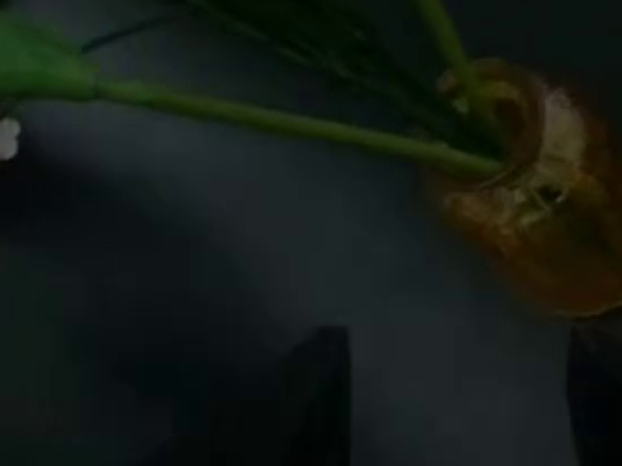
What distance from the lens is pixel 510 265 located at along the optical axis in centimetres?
21.2

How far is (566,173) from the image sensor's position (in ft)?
0.61

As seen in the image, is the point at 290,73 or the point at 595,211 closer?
the point at 595,211

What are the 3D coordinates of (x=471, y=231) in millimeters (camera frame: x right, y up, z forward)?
(45, 0, 201)

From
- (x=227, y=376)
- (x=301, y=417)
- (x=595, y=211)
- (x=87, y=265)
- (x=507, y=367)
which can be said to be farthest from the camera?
(x=87, y=265)

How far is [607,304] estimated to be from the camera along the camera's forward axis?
24.4 cm

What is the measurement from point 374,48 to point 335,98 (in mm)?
183

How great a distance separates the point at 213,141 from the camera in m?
0.39

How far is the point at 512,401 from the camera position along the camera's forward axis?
26.8 centimetres

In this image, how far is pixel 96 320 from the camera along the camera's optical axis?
399 mm

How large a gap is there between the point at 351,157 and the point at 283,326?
0.271ft

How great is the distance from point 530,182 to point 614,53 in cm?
12.5

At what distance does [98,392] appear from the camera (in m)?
0.39

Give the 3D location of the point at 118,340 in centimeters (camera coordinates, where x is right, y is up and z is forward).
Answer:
(-9.6, -5.5, 38.7)

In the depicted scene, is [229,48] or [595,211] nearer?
[595,211]

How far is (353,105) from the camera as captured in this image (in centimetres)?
34.2

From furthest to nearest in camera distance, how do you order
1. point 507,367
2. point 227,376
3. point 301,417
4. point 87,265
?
point 87,265 > point 227,376 > point 507,367 > point 301,417

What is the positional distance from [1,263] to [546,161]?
0.36 m

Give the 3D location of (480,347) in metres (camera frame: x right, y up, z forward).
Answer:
(0.066, -0.044, 0.280)

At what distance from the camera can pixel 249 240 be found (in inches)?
14.03

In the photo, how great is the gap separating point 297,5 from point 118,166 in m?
0.28

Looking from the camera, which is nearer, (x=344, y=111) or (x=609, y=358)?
(x=609, y=358)
